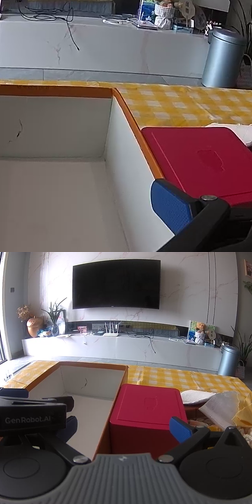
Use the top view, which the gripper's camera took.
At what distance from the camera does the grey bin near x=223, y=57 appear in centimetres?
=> Roughly 182.1 cm.
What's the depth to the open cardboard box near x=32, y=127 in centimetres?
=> Roughly 37.7 cm.
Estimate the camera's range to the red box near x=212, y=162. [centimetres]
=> Roughly 27.4 cm.
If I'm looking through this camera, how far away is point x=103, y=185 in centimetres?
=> Roughly 38.6 cm.
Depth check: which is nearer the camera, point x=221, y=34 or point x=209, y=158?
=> Point x=209, y=158.
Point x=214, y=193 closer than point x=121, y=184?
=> Yep.
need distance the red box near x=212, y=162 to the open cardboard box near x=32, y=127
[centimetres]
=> Roughly 23.5 cm.
